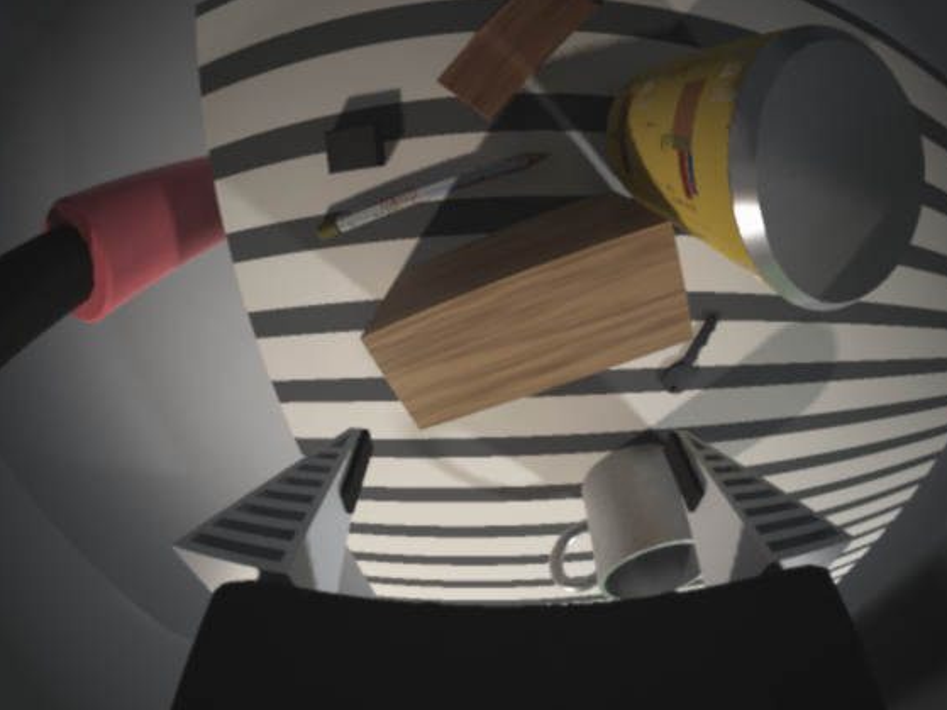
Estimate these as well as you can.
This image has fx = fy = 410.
<question>How far should the hand move laterally to line up with the spot at <459, 56> in cm? Leave out the unit. Use signs: + is right.</question>
<answer>-2.1</answer>
<question>Find the left/right offset of the block near <354, 148> relative to the tips of the gripper. [cm] Leave out the unit. Use signs: + is right.</question>
<answer>-6.6</answer>
<question>To grab the mug, do I steer left or right?</question>
<answer>right</answer>
<question>Measure the sideways offset of the block near <531, 309> from the jaws. [cm] Leave out the unit. Count right as positive.</question>
<answer>+0.4</answer>
<question>Should the hand be moved left or right to match up with the pencil?</question>
<answer>left</answer>
